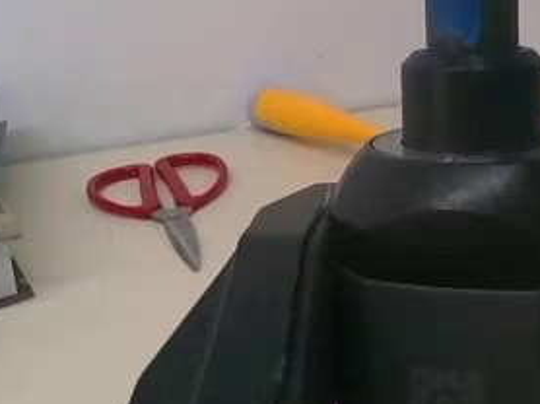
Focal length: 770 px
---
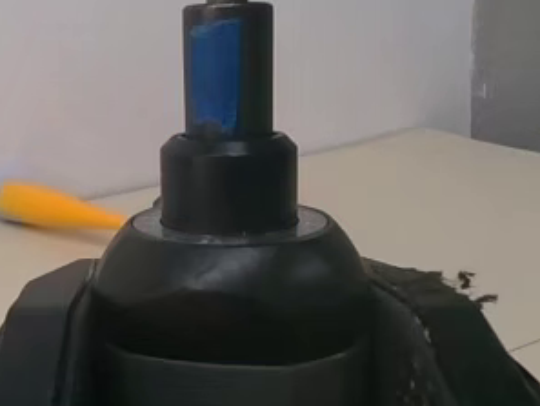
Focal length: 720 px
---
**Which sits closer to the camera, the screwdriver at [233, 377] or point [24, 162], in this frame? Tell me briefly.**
The screwdriver at [233, 377], it seems.

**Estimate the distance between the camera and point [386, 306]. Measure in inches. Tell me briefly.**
Somewhere near 3.3 in.

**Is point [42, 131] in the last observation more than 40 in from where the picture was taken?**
no

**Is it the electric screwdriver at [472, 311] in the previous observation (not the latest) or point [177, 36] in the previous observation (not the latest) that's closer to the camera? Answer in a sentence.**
The electric screwdriver at [472, 311] in the previous observation (not the latest) sits closer.

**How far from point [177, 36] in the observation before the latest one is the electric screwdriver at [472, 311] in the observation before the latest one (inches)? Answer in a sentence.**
That's roughly 21.6 in.

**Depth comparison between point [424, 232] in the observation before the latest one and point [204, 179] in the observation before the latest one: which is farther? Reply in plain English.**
Looks like point [204, 179] in the observation before the latest one.

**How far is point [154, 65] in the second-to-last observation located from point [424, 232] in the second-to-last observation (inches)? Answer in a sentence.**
I get 21.5 in.

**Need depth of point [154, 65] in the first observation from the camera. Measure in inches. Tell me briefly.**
23.8 in, roughly.

